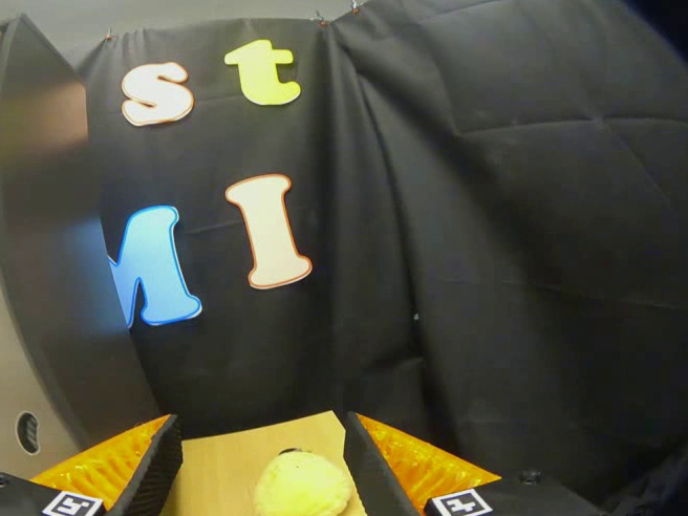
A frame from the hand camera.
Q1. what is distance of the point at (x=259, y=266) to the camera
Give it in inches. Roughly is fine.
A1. approximately 32 in

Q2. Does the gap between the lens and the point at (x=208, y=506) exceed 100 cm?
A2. no

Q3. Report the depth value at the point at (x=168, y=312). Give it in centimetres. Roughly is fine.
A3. approximately 70 cm

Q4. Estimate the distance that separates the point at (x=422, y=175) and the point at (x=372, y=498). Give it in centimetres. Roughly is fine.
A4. approximately 79 cm

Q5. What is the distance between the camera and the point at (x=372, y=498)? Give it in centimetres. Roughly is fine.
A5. approximately 9 cm

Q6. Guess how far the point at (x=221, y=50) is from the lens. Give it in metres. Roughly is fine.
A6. approximately 0.77 m

